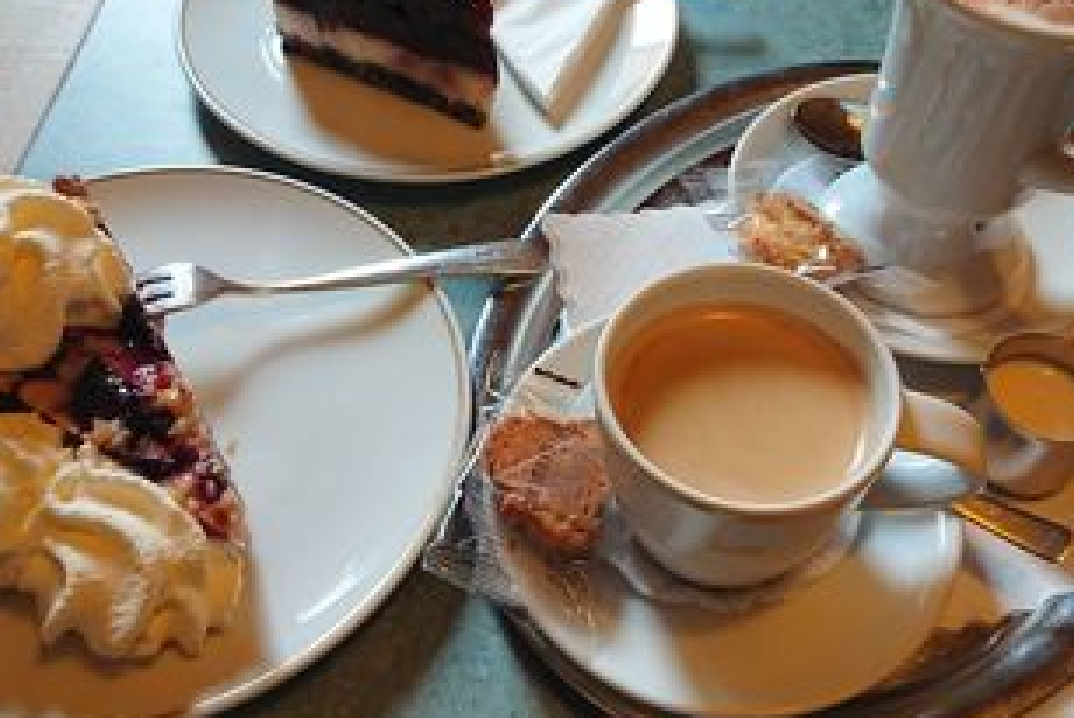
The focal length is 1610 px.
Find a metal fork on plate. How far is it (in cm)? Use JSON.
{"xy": [390, 271], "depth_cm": 52.6}
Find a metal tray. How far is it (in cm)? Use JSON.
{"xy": [956, 660], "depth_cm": 44.3}
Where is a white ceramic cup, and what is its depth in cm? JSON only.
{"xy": [1002, 71], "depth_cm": 44.7}
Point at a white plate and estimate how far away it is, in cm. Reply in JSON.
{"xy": [285, 436], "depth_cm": 49.5}
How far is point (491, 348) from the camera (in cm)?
51.7
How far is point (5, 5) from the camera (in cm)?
64.7
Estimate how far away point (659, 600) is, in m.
0.44
